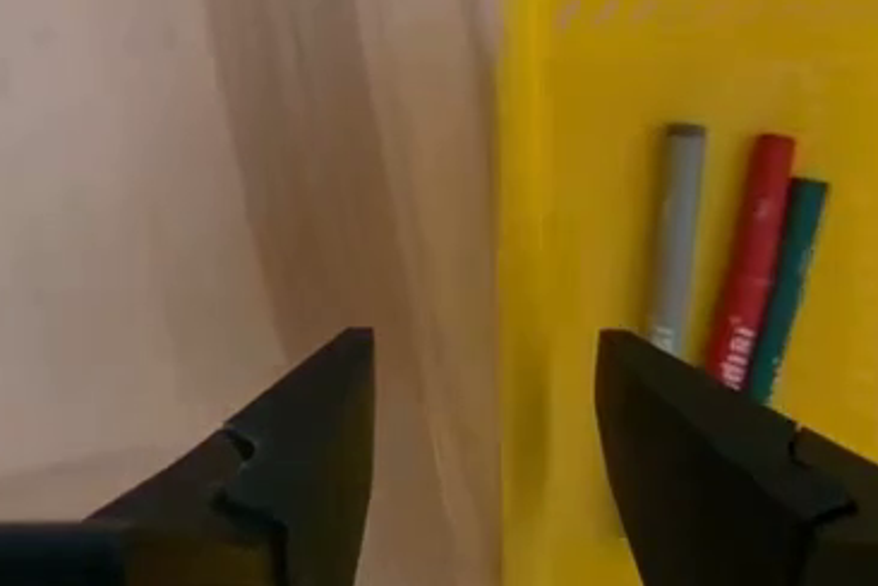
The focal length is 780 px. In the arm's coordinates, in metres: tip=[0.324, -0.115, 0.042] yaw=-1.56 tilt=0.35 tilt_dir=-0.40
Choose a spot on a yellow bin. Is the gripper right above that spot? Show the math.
Yellow bin: at (860, 318)
Going straight down, the gripper lands at: (499, 359)
Error right in the picture ≈ 0.089 m
Error up in the picture ≈ -0.003 m
Picture right, in the arm's axes = (cos(yaw), sin(yaw)) = (cos(-1.56), sin(-1.56)) = (0.011, -1.000)
Picture up, in the arm's axes = (-sin(yaw), cos(yaw)) = (1.000, 0.011)
Move = error right × picture right + error up × picture up = 0.089 × (0.011, -1.000) + (-0.003) × (1.000, 0.011) = (-0.002, -0.089) m
Target = tip + move = (0.324, -0.115) + (-0.002, -0.089) = (0.322, -0.204) m
Length of the move = √((-0.002)² + (-0.089)²) = 0.089 m
Lined up (within 0.02 m)? 0.089 ≥ 0.02, so no
